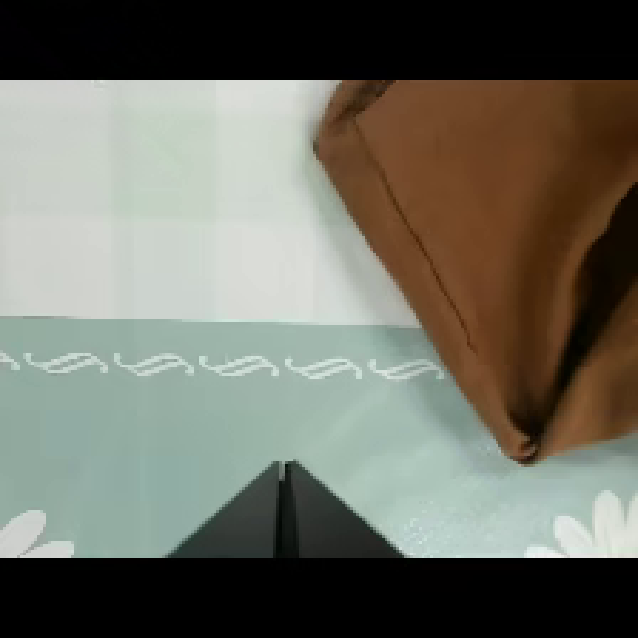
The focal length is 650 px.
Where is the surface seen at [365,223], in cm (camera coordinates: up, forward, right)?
(5.3, 26.4, 3.6)

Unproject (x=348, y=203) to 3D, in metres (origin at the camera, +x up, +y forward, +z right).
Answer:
(0.060, 0.261, 0.029)

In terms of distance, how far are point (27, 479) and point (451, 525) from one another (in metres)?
0.193

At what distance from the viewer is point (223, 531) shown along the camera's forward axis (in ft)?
0.471

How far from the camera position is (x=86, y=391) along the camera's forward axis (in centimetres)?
28.0

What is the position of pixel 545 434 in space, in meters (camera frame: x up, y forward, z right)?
(-0.034, 0.280, 0.115)

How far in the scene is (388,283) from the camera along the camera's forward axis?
27.3 cm

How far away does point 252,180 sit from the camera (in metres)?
0.259

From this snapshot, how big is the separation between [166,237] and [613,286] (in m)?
0.186

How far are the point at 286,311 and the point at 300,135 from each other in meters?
0.071

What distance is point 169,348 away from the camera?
27.6 cm

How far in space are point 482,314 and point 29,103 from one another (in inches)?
7.80

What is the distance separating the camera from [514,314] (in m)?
0.277

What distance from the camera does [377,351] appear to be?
0.280m

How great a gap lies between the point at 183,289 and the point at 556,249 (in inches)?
6.09

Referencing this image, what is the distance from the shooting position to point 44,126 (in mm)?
249

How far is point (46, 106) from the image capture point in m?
0.247

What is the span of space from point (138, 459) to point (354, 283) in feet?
0.402
